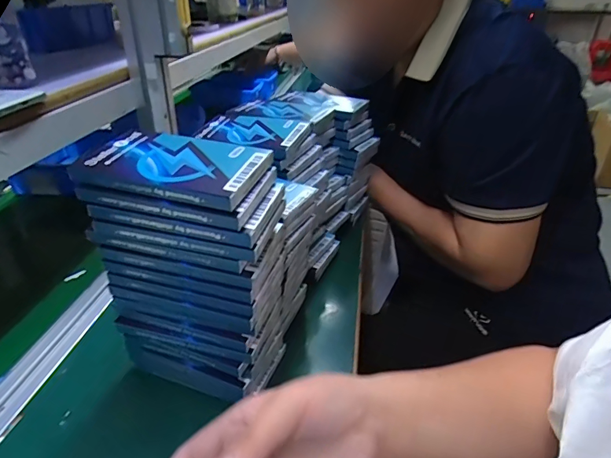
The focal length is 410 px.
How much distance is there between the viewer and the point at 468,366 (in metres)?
0.316

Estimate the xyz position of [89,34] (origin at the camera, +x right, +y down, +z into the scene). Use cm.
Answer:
(-38.3, -34.5, 73.4)

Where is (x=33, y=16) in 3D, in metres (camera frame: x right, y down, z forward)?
(-0.422, -0.331, 0.642)

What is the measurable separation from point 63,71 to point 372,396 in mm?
736

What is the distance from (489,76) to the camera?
461mm

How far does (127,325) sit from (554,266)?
1.771 feet

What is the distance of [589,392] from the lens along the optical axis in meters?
0.192

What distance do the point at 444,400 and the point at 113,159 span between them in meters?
0.296

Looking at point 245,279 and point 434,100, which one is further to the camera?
point 434,100

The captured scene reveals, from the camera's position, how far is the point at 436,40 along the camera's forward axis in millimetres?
625

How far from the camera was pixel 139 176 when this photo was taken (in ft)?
0.964

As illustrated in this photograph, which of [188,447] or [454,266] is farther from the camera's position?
[454,266]

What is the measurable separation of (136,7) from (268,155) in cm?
34.4

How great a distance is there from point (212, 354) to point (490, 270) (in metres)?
0.383

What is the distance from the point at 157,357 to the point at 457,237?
1.291 ft

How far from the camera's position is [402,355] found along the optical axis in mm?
716

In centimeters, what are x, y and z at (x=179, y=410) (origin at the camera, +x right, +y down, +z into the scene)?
(-12.1, 17.5, 39.8)

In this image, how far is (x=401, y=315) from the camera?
2.388 ft

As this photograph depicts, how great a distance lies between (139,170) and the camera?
29.9 cm

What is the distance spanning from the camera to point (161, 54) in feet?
1.751

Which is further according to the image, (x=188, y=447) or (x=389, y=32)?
(x=389, y=32)

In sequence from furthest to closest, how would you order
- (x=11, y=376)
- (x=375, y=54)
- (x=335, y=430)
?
1. (x=375, y=54)
2. (x=11, y=376)
3. (x=335, y=430)

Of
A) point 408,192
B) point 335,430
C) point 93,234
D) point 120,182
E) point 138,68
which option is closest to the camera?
point 335,430
